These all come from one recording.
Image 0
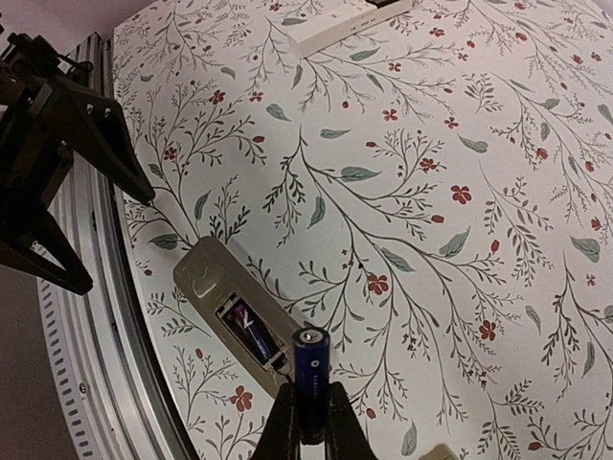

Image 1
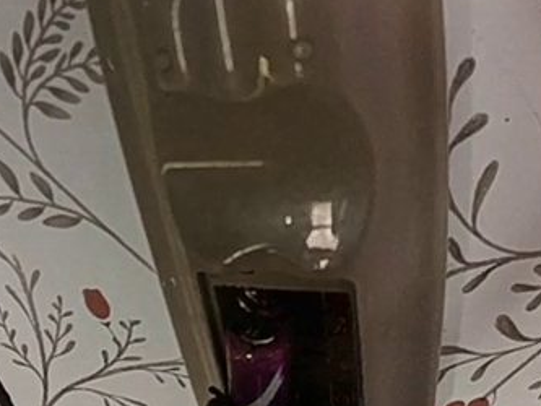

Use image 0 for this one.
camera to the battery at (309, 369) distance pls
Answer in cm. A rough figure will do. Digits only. 8
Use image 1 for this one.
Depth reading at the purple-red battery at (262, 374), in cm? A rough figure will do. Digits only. 8
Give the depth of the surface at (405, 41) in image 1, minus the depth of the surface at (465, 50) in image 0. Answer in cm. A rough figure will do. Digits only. -22
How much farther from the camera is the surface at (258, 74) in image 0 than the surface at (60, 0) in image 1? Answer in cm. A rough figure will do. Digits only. 23
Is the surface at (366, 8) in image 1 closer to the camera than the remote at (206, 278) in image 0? yes
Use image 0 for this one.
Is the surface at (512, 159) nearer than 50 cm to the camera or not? yes
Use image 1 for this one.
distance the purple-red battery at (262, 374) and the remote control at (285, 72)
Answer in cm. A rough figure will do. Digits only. 5
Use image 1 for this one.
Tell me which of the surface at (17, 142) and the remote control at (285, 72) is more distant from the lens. surface at (17, 142)
